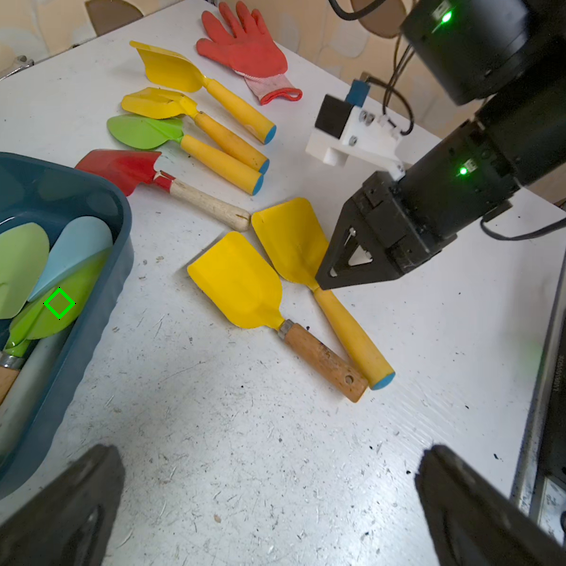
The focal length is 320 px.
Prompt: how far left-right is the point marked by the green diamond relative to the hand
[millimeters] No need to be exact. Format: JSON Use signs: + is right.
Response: {"right_mm": -165}

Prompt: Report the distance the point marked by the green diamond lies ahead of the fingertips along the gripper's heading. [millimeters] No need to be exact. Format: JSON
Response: {"value_mm": 149}

